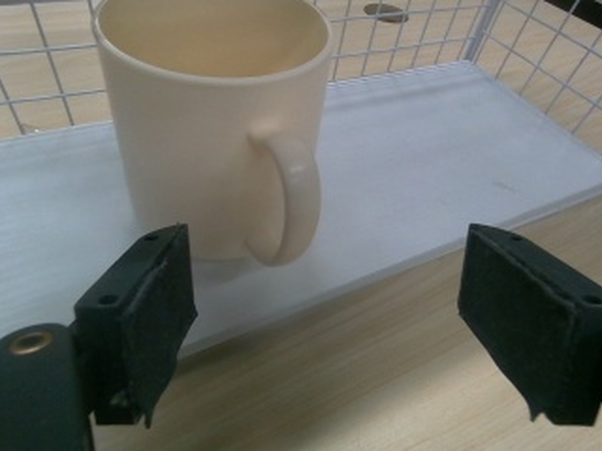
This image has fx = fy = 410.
Find the distance between the point at [554, 374] and the camera. (Unit: centimeters)
Close to 7.2 cm.
Depth reading at the point at [409, 318] in centimeters?
19.8 cm, roughly.
Is the point at [471, 17] further away from the camera than the point at [576, 158]?
Yes.
How far is the point at [409, 318] located from the point at [237, 232] in centimeters?
That's roughly 9.5 cm.
Depth reading at the point at [237, 232] in centimeters?
Close to 16.1 cm.
Please report the distance between the lens and the point at [157, 98]. (Unit: centimeters)
Depth: 10.3 cm.
